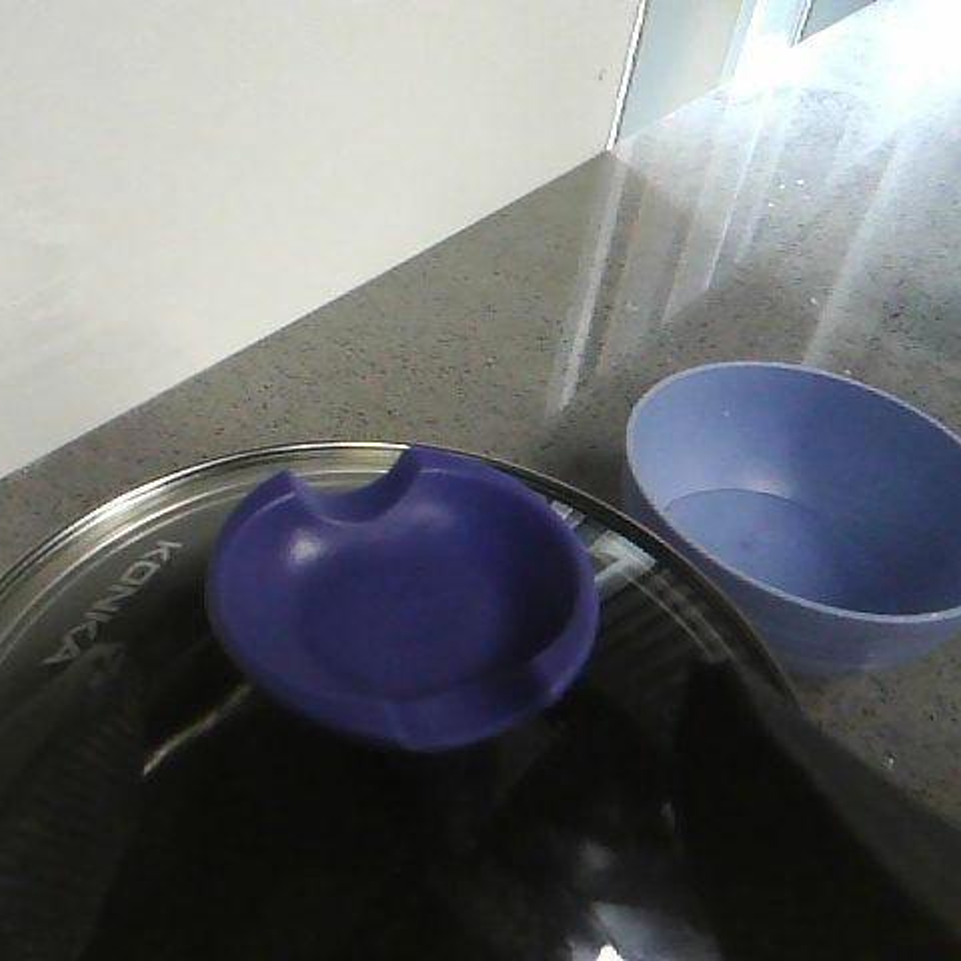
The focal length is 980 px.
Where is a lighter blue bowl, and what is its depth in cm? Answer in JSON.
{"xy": [859, 531], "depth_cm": 44.0}
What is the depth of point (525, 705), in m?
0.142
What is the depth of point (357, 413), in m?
0.492
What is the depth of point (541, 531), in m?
0.168
